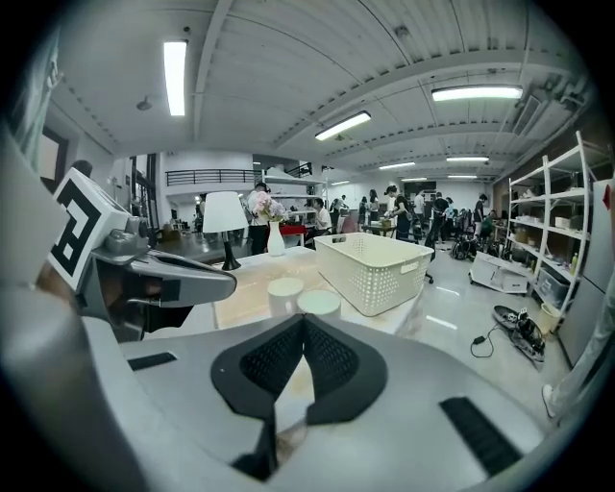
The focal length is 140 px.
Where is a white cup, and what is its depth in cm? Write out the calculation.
Position in the image: (321, 303)
Edges: (298, 300), (340, 305)
Span in pixels = √((340 − 298)² + (305 − 300)²) = 42 px
Actual span ≈ 7.7 cm
Depth = focal length × actual span ÷ span in pixels = 140 × 7.7 ÷ 42 = 25.7 cm
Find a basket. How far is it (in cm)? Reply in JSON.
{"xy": [379, 272], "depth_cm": 27.8}
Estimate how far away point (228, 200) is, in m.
0.577
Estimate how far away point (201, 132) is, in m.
2.143
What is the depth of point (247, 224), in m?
0.663
